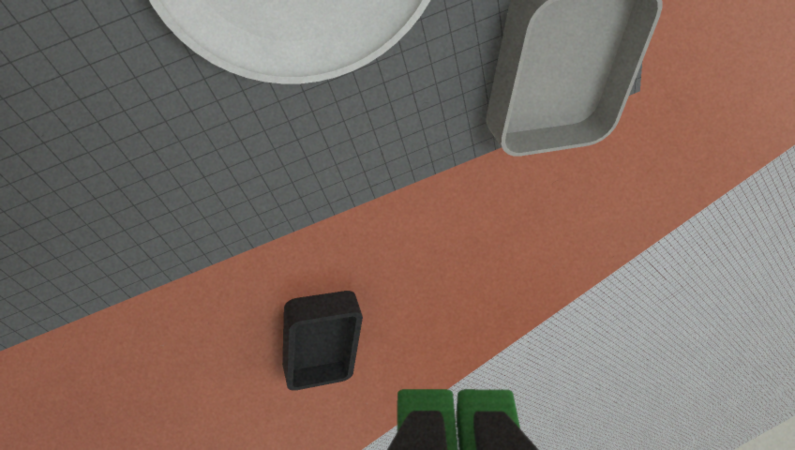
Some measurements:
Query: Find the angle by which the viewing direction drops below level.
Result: 41 degrees
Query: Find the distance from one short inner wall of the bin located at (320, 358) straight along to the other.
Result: 90 mm
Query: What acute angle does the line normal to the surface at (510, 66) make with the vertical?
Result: 90 degrees
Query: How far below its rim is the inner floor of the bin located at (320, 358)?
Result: 18 mm
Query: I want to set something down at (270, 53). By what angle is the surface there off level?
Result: 22 degrees
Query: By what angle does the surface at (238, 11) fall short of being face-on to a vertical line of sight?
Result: 0 degrees
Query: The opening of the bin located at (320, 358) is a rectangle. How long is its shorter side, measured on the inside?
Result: 49 mm
